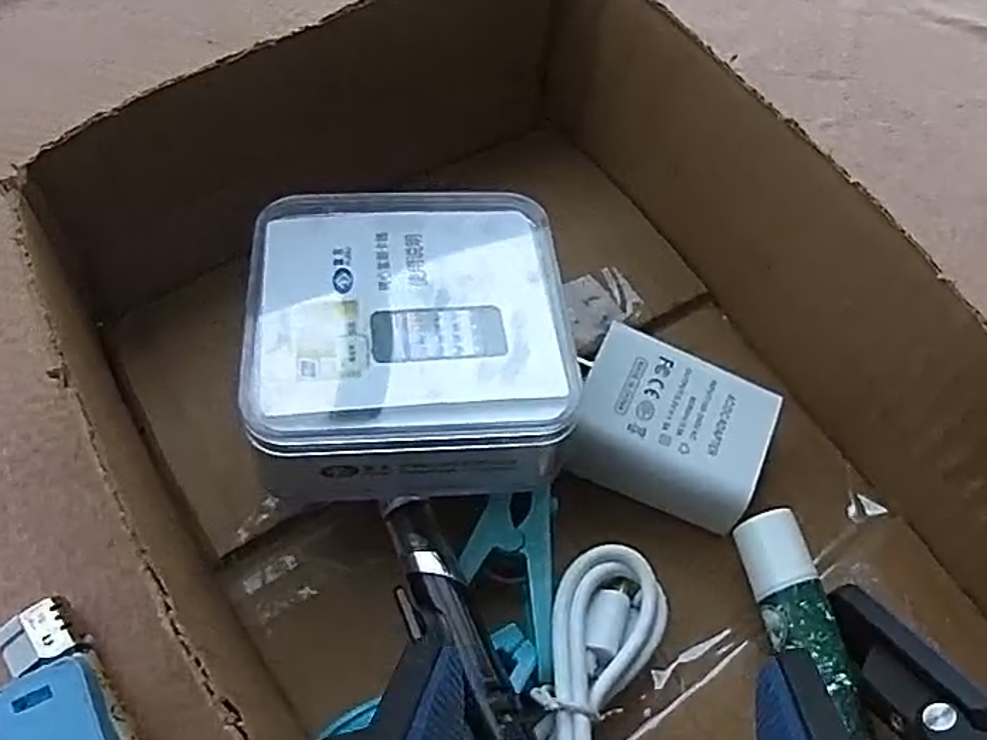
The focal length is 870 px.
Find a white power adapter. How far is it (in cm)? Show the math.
Position in the image: (679, 428)
Endpoints: (642, 504), (703, 359)
Size in the image = √((703 - 642)² + (504 - 359)²) = 157 px
Actual size ≈ 3.8 cm
Depth = focal length · actual size / size in the image = 870 · 3.8 / 157 = 21.1 cm
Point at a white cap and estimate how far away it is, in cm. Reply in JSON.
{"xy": [780, 572], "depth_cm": 19.5}
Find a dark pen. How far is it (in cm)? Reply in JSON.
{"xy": [448, 601], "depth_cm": 17.3}
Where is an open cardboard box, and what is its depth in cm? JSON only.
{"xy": [957, 332], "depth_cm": 19.3}
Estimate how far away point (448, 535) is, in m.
0.194
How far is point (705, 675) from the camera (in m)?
0.197
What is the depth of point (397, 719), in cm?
9.8
